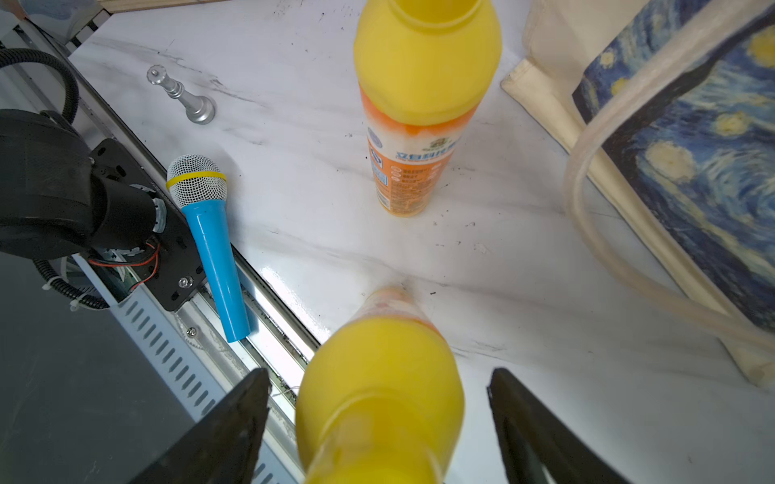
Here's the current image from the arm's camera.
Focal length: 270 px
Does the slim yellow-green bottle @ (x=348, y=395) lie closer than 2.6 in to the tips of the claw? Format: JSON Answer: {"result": true}
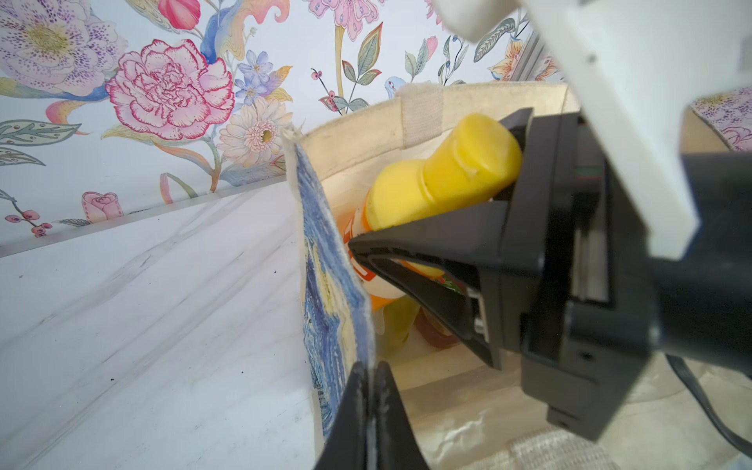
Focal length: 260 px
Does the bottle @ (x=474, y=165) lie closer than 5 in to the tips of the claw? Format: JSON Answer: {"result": true}
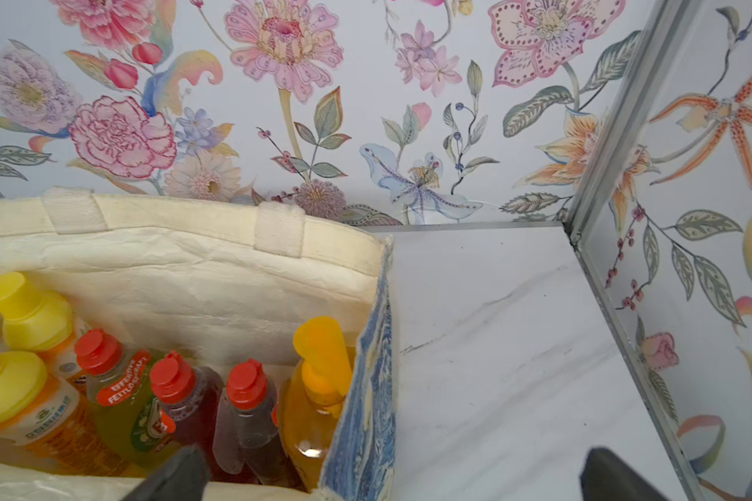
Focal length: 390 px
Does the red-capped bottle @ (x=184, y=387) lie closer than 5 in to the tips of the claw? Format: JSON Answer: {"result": false}
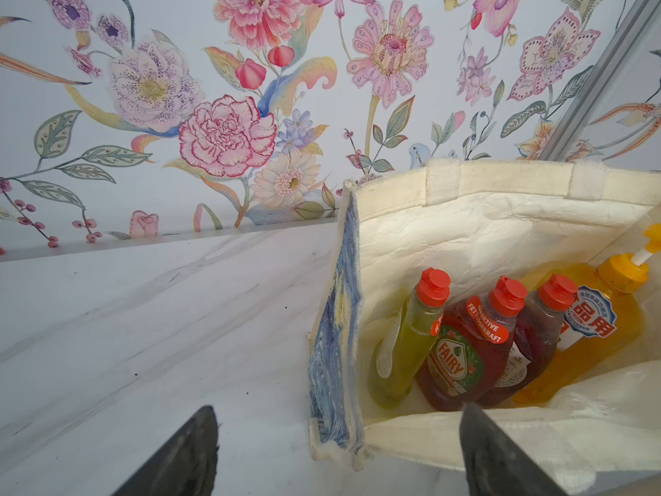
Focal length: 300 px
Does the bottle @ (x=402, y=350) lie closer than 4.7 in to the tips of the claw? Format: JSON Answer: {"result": false}
